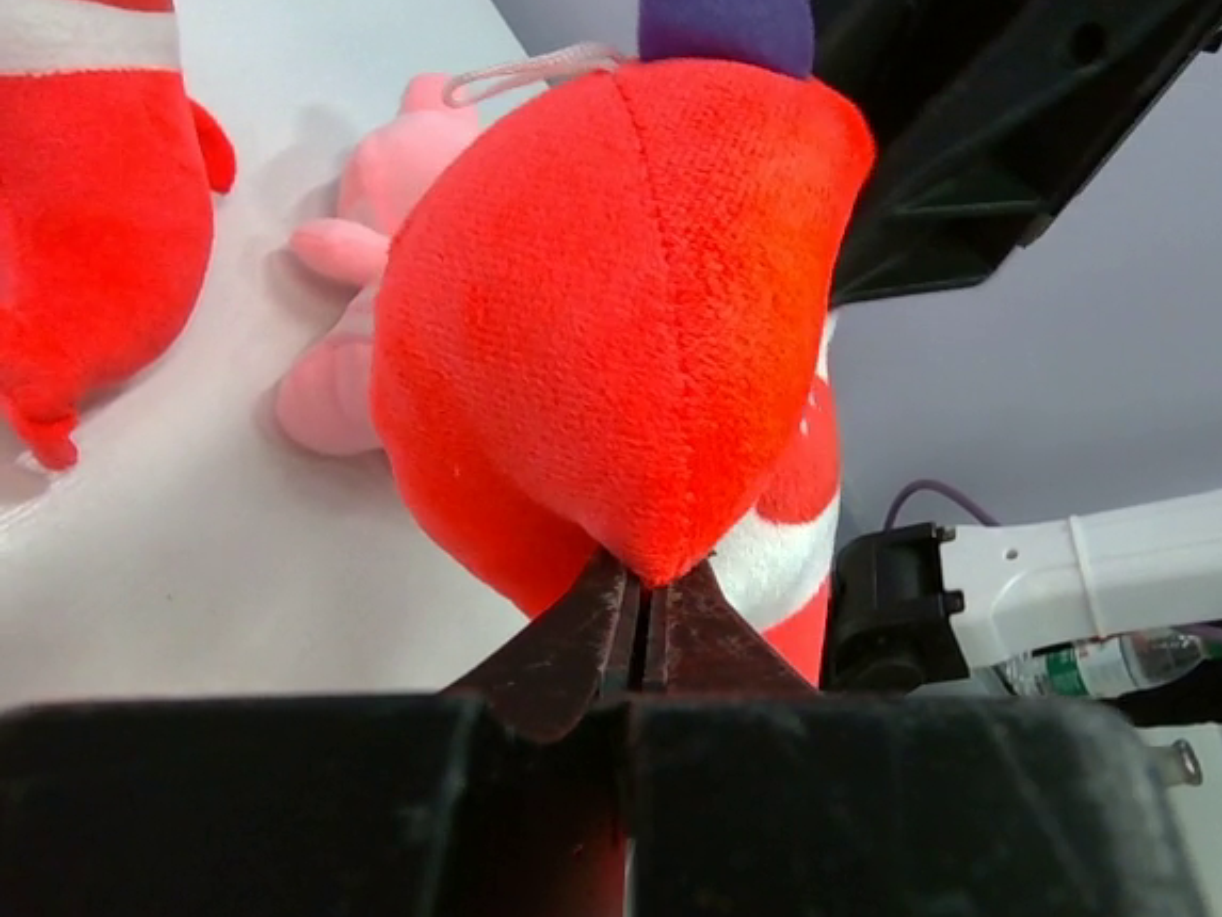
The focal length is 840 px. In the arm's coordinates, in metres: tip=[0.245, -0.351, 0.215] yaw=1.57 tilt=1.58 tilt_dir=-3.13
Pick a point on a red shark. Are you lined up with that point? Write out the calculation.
Red shark: pixel (619, 291)
Where the gripper would land if lowered straight down: (139, 777)
Error right in the picture ≈ -0.043 m, after correcting for the viewing angle (in raw pixels, the point is right of the landing spot)
Error up in the picture ≈ 0.006 m
Picture right, in the arm's axes = (cos(yaw), sin(yaw)) = (cos(1.57), sin(1.57)) = (0.001, 1.000)
Picture up, in the arm's axes = (-sin(yaw), cos(yaw)) = (-1.000, 0.001)
Move = error right × picture right + error up × picture up = -0.043 × (0.001, 1.000) + 0.006 × (-1.000, 0.001) = (-0.006, -0.043) m
New position = tip + move = (0.245, -0.351) + (-0.006, -0.043) = (0.239, -0.394) m
Length of the move = √((-0.006)² + (-0.043)²) = 0.043 m
Lined up (within 0.02 m)? 0.043 ≥ 0.02, so no
